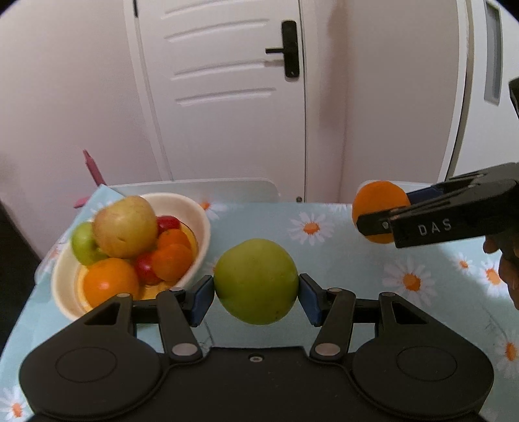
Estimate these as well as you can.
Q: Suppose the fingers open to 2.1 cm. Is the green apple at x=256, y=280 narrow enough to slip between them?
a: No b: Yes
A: a
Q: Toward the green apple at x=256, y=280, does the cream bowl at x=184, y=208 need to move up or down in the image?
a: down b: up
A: a
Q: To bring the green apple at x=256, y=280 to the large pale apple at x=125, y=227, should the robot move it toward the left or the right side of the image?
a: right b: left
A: b
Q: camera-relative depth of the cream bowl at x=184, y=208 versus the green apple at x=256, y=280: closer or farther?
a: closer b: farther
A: b
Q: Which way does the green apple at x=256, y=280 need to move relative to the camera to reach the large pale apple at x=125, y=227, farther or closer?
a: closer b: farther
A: b
